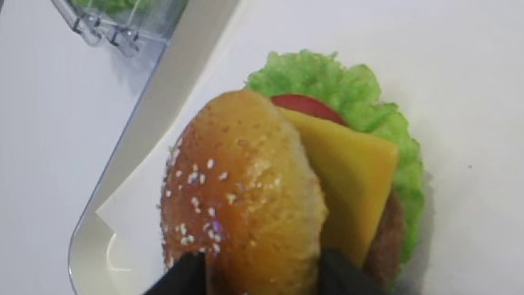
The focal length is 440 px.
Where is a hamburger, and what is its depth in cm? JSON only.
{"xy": [294, 165], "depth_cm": 11.2}
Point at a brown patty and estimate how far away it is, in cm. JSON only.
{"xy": [383, 262], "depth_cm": 14.6}
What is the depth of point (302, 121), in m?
0.151
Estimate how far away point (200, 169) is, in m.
0.124
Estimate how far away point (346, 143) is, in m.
0.145
